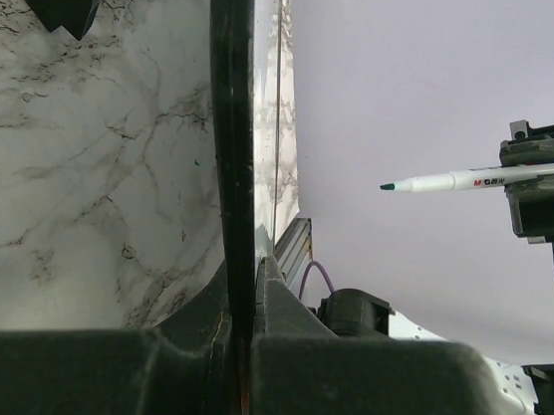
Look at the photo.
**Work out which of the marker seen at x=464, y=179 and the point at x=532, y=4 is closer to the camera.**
The marker seen at x=464, y=179.

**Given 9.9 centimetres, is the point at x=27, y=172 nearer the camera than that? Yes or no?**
No.

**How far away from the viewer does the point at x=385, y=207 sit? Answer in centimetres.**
About 71.8 centimetres.

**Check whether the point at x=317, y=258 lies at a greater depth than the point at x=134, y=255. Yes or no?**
Yes.

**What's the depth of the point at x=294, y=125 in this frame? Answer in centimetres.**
About 66.0 centimetres.

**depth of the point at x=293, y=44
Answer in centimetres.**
About 66.8 centimetres.

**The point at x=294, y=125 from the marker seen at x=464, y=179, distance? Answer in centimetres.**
About 48.7 centimetres.

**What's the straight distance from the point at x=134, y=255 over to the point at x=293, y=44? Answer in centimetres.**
About 54.3 centimetres.

